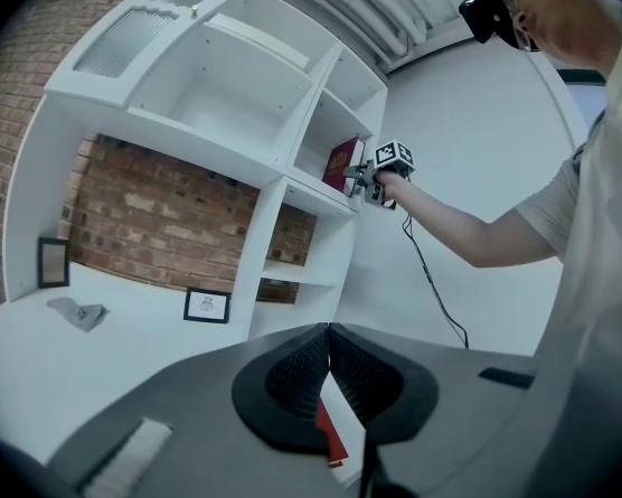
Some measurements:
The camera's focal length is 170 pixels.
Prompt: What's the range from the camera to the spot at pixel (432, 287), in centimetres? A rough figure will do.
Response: 60 cm

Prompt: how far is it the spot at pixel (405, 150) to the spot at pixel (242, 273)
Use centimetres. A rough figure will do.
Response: 59 cm

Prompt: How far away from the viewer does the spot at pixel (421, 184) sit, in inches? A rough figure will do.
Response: 28 in

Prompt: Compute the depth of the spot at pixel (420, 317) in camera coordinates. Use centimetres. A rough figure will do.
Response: 62 cm

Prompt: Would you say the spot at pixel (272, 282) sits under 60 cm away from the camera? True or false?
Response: false

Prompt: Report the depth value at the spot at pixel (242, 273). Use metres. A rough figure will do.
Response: 0.53 m

